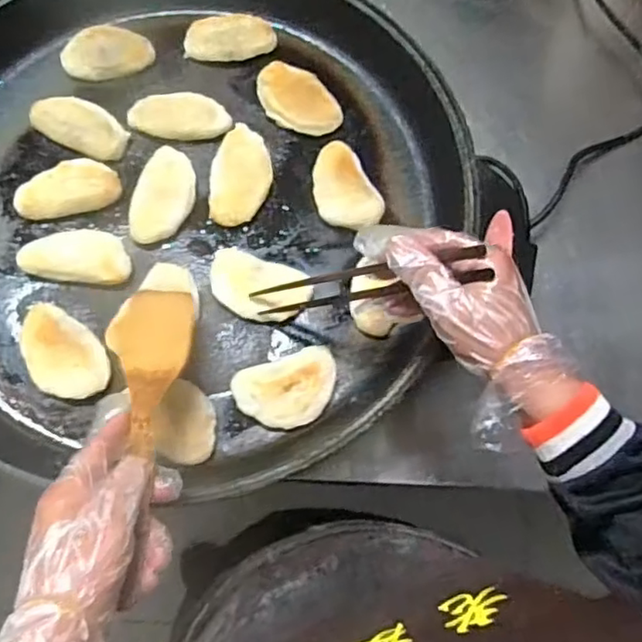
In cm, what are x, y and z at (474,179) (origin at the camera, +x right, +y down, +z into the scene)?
(14.0, -12.9, 55.4)

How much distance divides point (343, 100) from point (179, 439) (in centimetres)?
38.6

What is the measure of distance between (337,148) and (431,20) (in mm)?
289

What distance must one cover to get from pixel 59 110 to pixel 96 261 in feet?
0.54

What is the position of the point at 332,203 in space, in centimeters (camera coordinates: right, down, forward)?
(1.1, -11.5, 58.7)

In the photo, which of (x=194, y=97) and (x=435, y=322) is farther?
(x=194, y=97)

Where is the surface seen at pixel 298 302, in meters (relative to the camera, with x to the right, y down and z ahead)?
(-0.021, -0.018, 0.554)

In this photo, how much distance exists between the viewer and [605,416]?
383 mm

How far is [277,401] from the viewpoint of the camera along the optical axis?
53.0 cm

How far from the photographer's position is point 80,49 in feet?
2.02

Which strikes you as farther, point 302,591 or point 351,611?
point 302,591

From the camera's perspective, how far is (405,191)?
0.60m

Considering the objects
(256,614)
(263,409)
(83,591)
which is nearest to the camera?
(83,591)

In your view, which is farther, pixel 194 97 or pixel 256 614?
pixel 194 97

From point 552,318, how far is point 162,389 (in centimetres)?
38.9

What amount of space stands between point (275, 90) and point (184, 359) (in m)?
0.31

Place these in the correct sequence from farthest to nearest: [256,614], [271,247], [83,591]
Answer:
[271,247]
[256,614]
[83,591]

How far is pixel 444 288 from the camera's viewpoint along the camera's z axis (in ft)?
1.32

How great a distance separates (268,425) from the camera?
20.87 inches

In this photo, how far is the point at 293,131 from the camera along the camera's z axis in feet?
2.03

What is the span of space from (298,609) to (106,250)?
34.5 cm

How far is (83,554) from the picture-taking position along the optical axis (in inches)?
13.55

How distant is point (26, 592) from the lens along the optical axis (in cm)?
33.8
